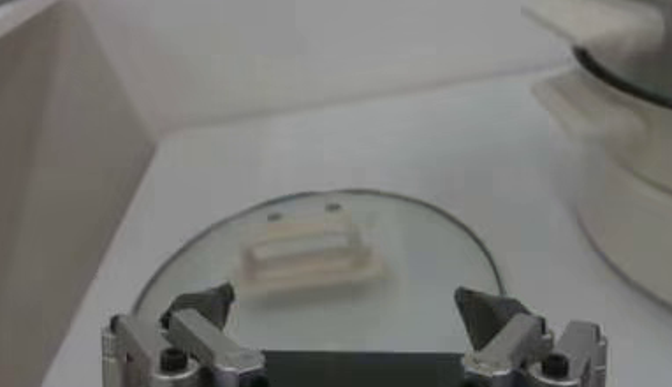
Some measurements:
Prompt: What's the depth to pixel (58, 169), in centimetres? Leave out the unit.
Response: 78.8

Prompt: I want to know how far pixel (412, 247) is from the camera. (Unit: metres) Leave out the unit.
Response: 0.479

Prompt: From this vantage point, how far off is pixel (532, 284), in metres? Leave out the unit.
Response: 0.425

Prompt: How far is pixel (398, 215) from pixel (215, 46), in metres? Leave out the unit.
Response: 0.340

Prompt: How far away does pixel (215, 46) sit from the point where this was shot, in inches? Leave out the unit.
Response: 27.6

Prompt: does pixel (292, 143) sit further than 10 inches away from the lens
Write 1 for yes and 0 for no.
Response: 1

